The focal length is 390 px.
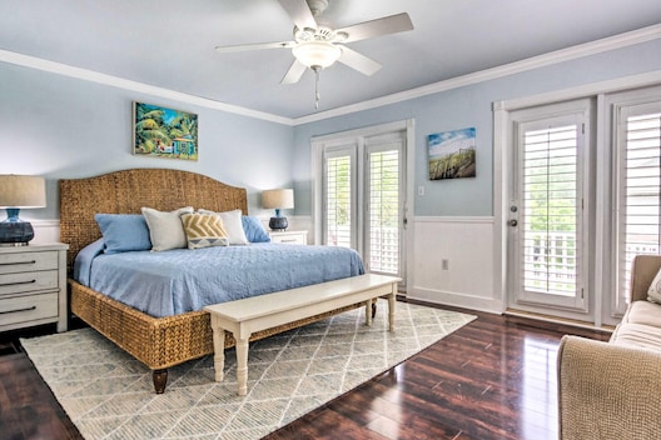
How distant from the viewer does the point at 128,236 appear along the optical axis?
11.7 feet

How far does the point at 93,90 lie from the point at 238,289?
2805 mm

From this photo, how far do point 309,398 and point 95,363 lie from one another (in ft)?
5.12

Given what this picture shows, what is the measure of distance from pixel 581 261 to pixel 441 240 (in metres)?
1.33

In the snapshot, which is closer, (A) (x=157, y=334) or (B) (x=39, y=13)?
(A) (x=157, y=334)

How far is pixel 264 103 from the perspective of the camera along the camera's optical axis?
4.95 meters

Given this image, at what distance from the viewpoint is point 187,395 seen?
2.19m

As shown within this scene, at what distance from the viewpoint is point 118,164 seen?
4.15 metres

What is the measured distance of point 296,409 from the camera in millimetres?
2034

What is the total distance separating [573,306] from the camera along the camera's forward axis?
3467 millimetres

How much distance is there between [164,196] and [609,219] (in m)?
4.40

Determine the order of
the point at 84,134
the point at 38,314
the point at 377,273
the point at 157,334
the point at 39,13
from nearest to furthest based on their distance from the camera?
the point at 157,334 < the point at 39,13 < the point at 38,314 < the point at 84,134 < the point at 377,273

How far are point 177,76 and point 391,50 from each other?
7.18 feet

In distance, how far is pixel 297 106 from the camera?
515 centimetres

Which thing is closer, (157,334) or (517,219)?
(157,334)

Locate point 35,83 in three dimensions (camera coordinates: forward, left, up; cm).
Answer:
(358, 268, 125)

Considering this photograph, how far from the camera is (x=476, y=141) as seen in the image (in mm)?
3945

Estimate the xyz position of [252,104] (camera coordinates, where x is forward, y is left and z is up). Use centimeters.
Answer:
(500, 101, 150)

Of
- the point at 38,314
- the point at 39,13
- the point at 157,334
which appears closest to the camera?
the point at 157,334

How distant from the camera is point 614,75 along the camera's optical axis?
3133mm

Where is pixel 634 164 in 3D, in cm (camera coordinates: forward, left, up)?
(310, -249, 46)

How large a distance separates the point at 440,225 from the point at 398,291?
105cm
